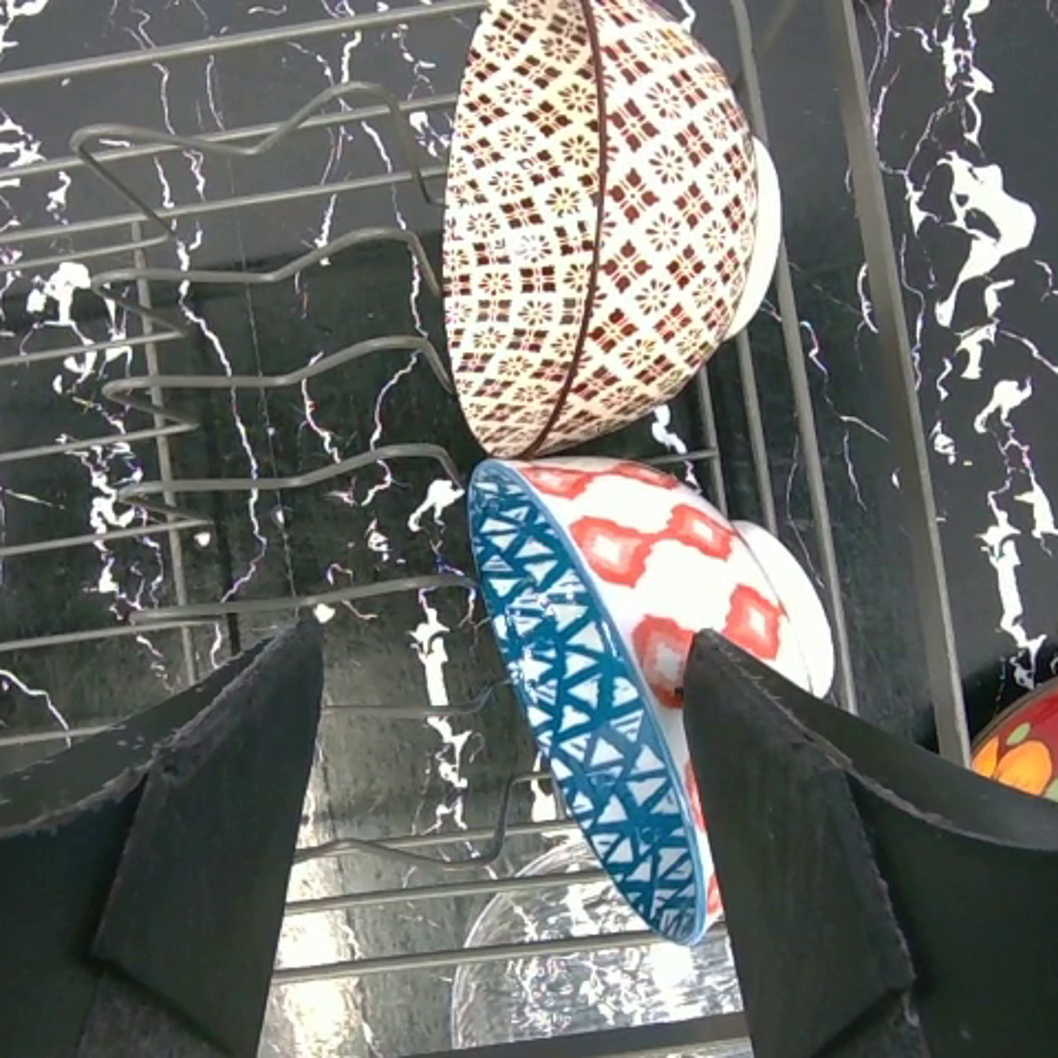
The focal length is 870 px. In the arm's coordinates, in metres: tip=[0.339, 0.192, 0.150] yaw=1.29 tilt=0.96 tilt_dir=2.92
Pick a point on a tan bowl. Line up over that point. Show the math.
Tan bowl: pixel (596, 221)
Going straight down, the gripper lands at: (535, 631)
Error right in the image ≈ 0.018 m
Error up in the image ≈ 0.080 m
Image right, in the arm's axes = (cos(yaw), sin(yaw)) = (cos(1.29), sin(1.29)) = (0.277, 0.961)
Image up, in the arm's axes = (-sin(yaw), cos(yaw)) = (-0.961, 0.277)
Move = error right · image right + error up · image up = 0.018 · (0.277, 0.961) + 0.080 · (-0.961, 0.277) = (-0.072, 0.039) m
New position = tip + move = (0.339, 0.192) + (-0.072, 0.039) = (0.267, 0.231) m
Length of the move = √((-0.072)² + 0.039²) = 0.082 m
Lined up already (within 0.02 m)? 0.082 ≥ 0.02, so no
